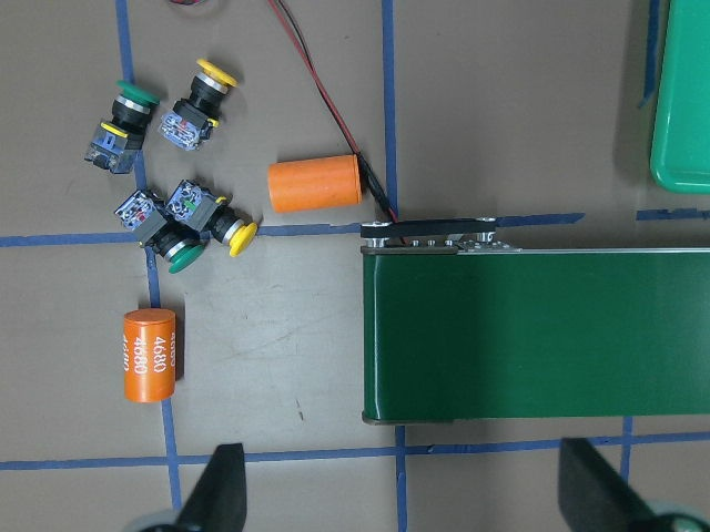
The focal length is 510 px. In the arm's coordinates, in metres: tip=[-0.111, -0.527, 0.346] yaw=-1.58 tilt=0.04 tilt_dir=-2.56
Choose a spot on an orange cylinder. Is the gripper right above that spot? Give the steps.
Orange cylinder: pixel (149, 327)
Spot straight below the gripper: (368, 288)
Error right in the image ≈ -0.203 m
Error up in the image ≈ -0.040 m
Image right, in the arm's axes = (cos(yaw), sin(yaw)) = (cos(-1.58), sin(-1.58)) = (-0.009, -1.000)
Image up, in the arm's axes = (-sin(yaw), cos(yaw)) = (1.000, -0.009)
Move = error right · image right + error up · image up = -0.203 · (-0.009, -1.000) + (-0.040) · (1.000, -0.009) = (-0.038, 0.203) m
Goal = tip + move = (-0.111, -0.527) + (-0.038, 0.203) = (-0.149, -0.324) m
Distance to move = √((-0.038)² + 0.203²) = 0.207 m
Lined up (within 0.02 m)? 0.207 ≥ 0.02, so no
